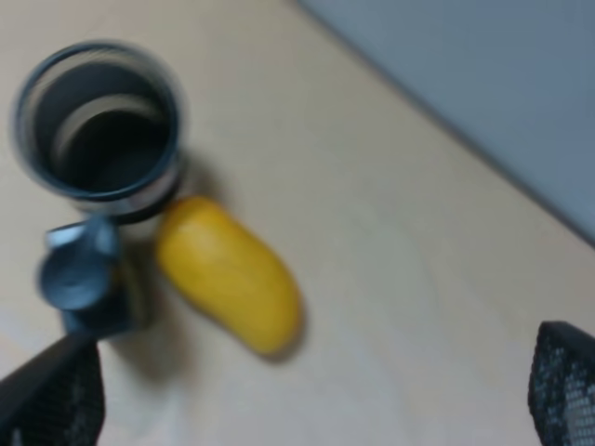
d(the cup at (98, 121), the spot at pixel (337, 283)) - 19.9 centimetres
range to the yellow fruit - 34.6 centimetres
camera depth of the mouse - not in the image
